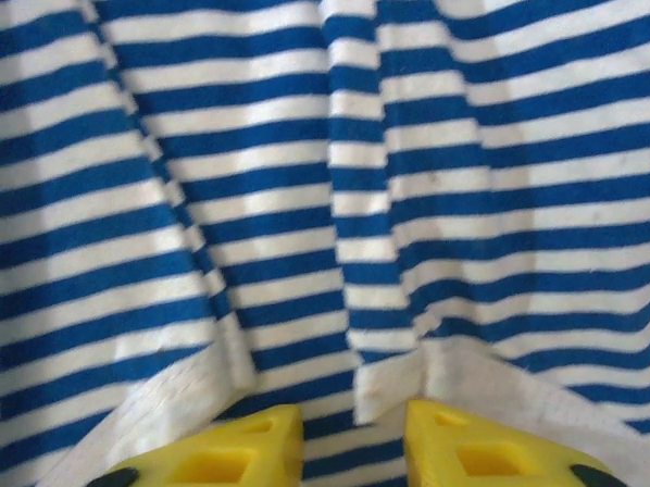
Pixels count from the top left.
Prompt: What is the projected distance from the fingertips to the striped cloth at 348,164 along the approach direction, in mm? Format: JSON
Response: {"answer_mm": 22}

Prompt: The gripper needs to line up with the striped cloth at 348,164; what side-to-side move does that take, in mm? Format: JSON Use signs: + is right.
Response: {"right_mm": -1}

